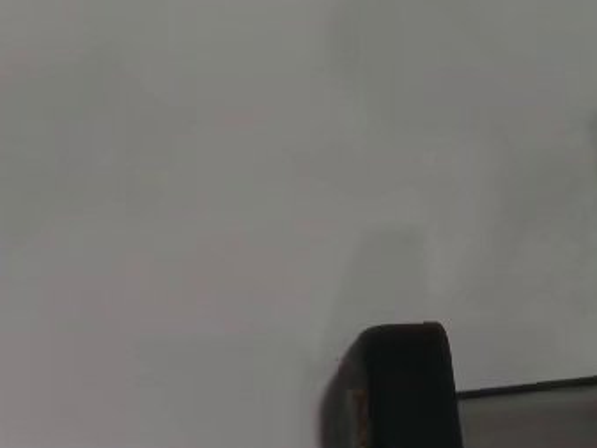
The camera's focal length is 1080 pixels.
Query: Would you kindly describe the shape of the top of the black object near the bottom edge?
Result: Mostly flat with rounded corners
Query: Check if the spot at pixel (488, 447) is closer to camera than the spot at pixel (64, 103). True or false?
Result: True.
Query: From where this photo was taken, how far away is the spot at pixel (131, 43)?
Result: ~40.7 cm.
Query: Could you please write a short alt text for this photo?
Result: A dark object with a rounded top stands out against a plain, blurry grey background.
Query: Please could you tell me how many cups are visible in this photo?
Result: None
